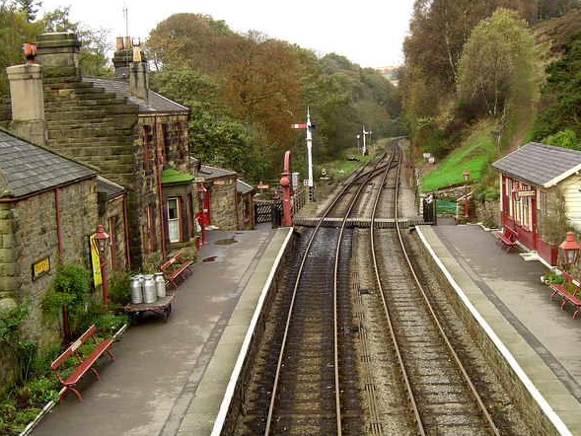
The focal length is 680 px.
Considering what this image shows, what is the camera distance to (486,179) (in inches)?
1281

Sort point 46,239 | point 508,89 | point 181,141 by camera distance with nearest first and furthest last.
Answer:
point 46,239 → point 181,141 → point 508,89

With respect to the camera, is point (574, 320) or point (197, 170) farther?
point (197, 170)

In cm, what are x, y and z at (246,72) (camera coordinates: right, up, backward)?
(-325, 1067, -5005)

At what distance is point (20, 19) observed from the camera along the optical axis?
158 ft

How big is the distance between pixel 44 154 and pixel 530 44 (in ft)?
154

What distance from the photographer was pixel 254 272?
69.0 ft

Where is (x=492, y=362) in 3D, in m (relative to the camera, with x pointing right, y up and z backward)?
(4.14, -2.96, -13.88)

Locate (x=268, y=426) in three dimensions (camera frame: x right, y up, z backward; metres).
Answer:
(-0.37, -3.54, -11.53)

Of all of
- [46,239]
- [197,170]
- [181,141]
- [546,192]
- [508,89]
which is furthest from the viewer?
[508,89]

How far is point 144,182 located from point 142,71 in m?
3.86

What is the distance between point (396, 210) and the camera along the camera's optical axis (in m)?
36.4

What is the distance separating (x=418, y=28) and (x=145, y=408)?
59.9 m

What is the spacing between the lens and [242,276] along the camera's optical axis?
20.6 meters

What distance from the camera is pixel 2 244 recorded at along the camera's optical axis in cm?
1170

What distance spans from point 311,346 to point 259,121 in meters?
37.9

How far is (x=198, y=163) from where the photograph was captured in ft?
93.2

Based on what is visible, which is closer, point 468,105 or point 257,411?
point 257,411

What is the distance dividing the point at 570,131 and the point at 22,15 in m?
38.5

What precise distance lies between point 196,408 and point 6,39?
39.2 metres

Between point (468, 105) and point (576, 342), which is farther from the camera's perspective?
point (468, 105)

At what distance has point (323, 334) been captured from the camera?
16.9m

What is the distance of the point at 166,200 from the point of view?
2214 centimetres
